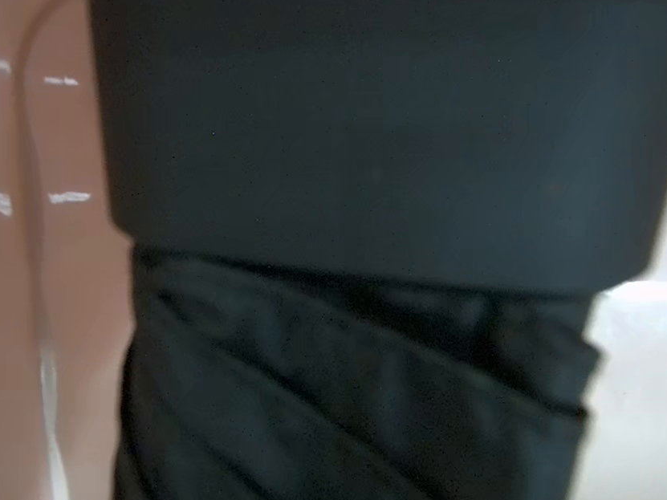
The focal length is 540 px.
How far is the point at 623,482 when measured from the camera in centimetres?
17.0

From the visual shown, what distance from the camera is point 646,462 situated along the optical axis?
0.549 feet

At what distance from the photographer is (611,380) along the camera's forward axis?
160mm

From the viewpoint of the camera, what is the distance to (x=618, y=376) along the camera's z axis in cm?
15.9

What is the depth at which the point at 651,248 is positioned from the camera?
5.4 cm

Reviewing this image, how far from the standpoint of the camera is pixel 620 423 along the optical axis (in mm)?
164
